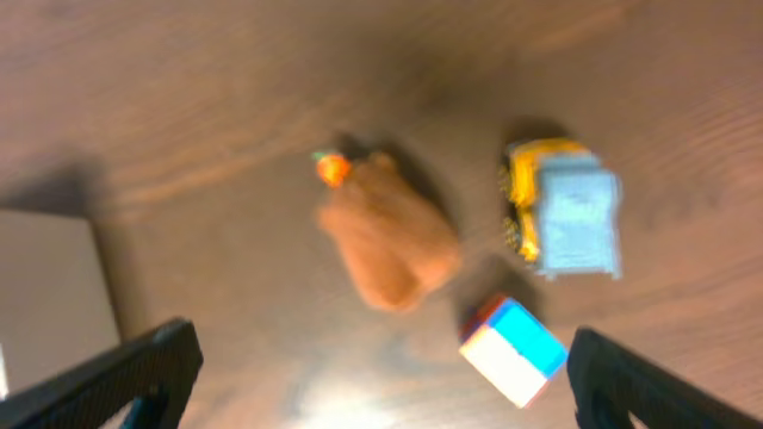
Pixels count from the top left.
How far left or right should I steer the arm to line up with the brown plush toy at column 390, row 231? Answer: 0.7 cm to the right.
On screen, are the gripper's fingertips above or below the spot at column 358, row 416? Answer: Above.
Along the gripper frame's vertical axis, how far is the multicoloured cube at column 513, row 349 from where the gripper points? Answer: 12.2 cm down.
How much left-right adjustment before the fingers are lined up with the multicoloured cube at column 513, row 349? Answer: 9.1 cm to the right.
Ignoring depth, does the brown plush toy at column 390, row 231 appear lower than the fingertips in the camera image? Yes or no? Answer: No.
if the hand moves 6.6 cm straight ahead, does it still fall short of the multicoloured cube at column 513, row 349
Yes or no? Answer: Yes.
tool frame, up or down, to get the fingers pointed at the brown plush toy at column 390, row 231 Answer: Down.
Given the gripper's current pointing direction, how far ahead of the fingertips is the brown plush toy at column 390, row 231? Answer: 15.9 cm.
